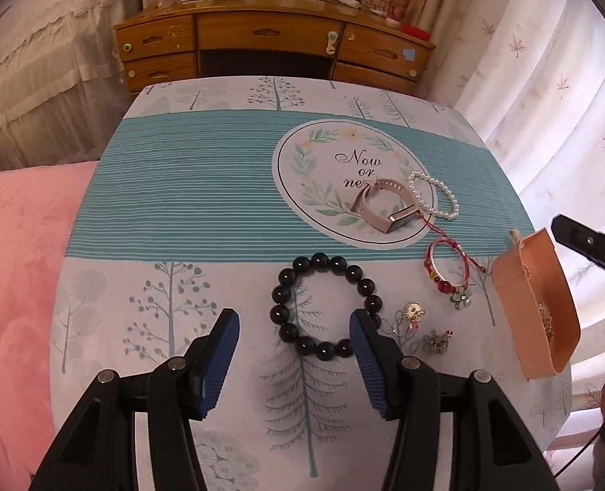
[request] How far does the camera sit from the beige watch at (385, 207)? Round it.
[reply] About 26 cm from the camera.
[request] For pixel (465, 311) and pixel (199, 353), whose distance to the camera is larger?
[reply] Farther: pixel (465, 311)
[request] What distance separates the cloth-covered table at (177, 190) from the beige watch at (385, 207)? Round it.
[reply] Around 22 cm, point to point.
[request] checking depth order, pixel (243, 239) or pixel (274, 162) nearer the camera?
[reply] Going with pixel (243, 239).
[request] Using depth, how far is pixel (374, 368) from pixel (274, 162)? Round it.
[reply] It's about 24 cm.
[request] From this vantage point, how far off is the cloth-covered table at (177, 190)? Round it.
[reply] It's about 23 cm away.
[request] What's the distance from my viewpoint to pixel (458, 121)? Round it.
[reply] It's roughly 42 cm from the lens.
[request] What's the camera depth reading for pixel (273, 241)? Round it.
[reply] 22 cm from the camera.
